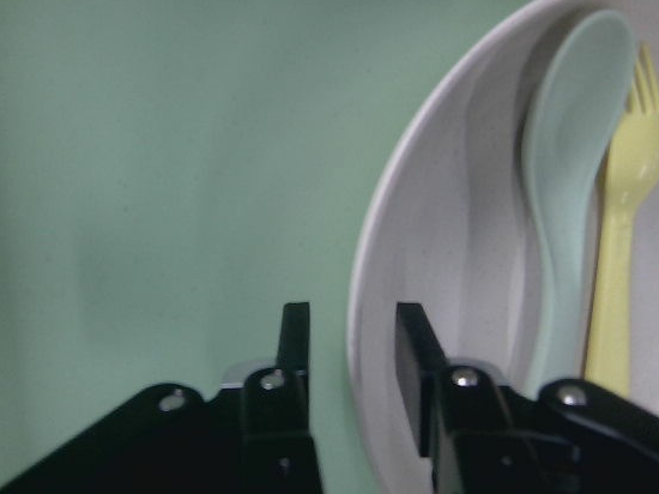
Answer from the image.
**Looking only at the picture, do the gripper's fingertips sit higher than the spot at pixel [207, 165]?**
No.

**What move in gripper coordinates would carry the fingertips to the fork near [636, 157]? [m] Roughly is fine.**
Right: 0.09 m; up: 0.05 m; forward: 0.03 m.

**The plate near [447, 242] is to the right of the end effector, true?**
Yes.

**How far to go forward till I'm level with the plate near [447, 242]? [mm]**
10 mm.

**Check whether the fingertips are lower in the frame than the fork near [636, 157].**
Yes.

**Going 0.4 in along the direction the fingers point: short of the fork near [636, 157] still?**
Yes.

